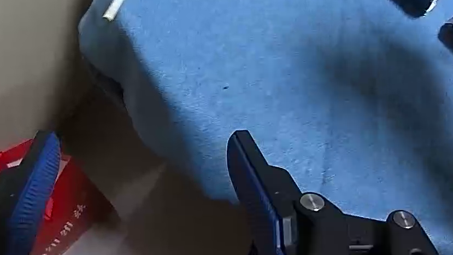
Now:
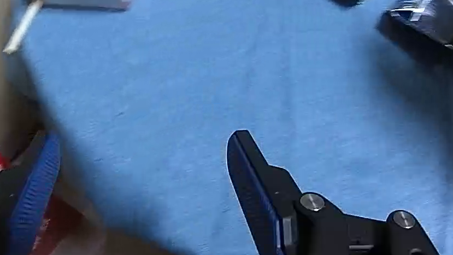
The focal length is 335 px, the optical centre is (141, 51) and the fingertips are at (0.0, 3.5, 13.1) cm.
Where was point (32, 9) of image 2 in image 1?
out of view
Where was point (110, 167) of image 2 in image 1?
[216, 137]
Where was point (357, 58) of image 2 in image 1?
[423, 64]
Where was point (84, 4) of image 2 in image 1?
out of view
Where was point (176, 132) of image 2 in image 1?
[277, 111]
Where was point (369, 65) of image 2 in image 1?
[433, 71]
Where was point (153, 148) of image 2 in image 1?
[257, 123]
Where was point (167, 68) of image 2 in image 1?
[267, 52]
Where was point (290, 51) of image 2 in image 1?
[370, 50]
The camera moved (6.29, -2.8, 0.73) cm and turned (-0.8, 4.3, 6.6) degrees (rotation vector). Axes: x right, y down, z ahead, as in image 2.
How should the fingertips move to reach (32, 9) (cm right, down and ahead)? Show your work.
Match in image 1: out of view, so can't triangulate
Depth by eye ≈ 31.8 cm
Right of the camera ≈ -10.8 cm
Down from the camera ≈ -4.2 cm
Offset = (right, down, depth) − fingertips = (-10.8, -4.2, 31.8) − (0.0, 3.5, 13.1) = (-10.8, -7.7, 18.7) cm
Is that point where the fingertips would close? no
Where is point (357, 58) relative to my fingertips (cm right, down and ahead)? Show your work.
Match in image 1: (423, 64)
Lens distortion: too large to triangulate
Depth by eye ≈ 24.4 cm
Right of the camera ≈ 18.5 cm
Down from the camera ≈ 0.7 cm
Offset = (right, down, depth) − fingertips = (18.5, 0.7, 24.4) − (0.0, 3.5, 13.1) = (18.5, -2.8, 11.3) cm
Is that point where the fingertips would close? no
